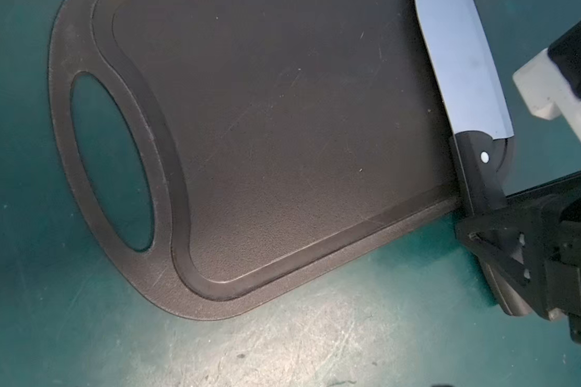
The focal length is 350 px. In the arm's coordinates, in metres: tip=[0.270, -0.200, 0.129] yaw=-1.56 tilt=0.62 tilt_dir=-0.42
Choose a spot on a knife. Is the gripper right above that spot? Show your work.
Knife: pixel (458, 40)
Spot straight below the gripper: (203, 296)
Error right in the image ~ 0.183 m
Error up in the image ~ 0.163 m
Image right, in the arm's axes = (cos(yaw), sin(yaw)) = (cos(-1.56), sin(-1.56)) = (0.011, -1.000)
Image up, in the arm's axes = (-sin(yaw), cos(yaw)) = (1.000, 0.011)
Move = error right * image right + error up * image up = 0.183 * (0.011, -1.000) + 0.163 * (1.000, 0.011) = (0.165, -0.181) m
Goal = tip + move = (0.270, -0.200) + (0.165, -0.181) = (0.435, -0.381) m
Length of the move = sqrt(0.165**2 + (-0.181)**2) = 0.245 m
Lined up (within 0.02 m)? 0.245 >= 0.02, so no
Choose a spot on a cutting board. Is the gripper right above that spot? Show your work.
Cutting board: pixel (278, 100)
Spot straight below the gripper: (203, 296)
Error right in the image ~ 0.045 m
Error up in the image ~ 0.112 m
Image right, in the arm's axes = (cos(yaw), sin(yaw)) = (cos(-1.56), sin(-1.56)) = (0.011, -1.000)
Image up, in the arm's axes = (-sin(yaw), cos(yaw)) = (1.000, 0.011)
Move = error right * image right + error up * image up = 0.045 * (0.011, -1.000) + 0.112 * (1.000, 0.011) = (0.112, -0.044) m
Goal = tip + move = (0.270, -0.200) + (0.112, -0.044) = (0.382, -0.244) m
Length of the move = sqrt(0.112**2 + (-0.044)**2) = 0.120 m
Lined up (within 0.02 m)? 0.120 >= 0.02, so no
